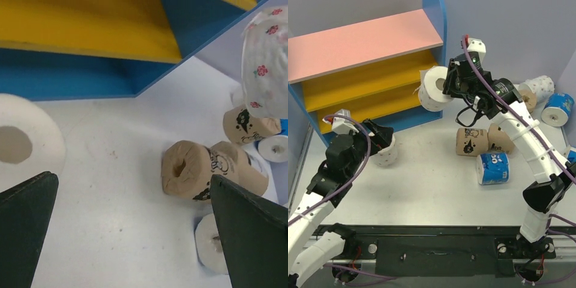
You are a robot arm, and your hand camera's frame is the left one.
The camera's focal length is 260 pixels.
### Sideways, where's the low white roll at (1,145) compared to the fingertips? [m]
Left 0.13 m

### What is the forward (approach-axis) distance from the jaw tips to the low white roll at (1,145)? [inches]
3 in

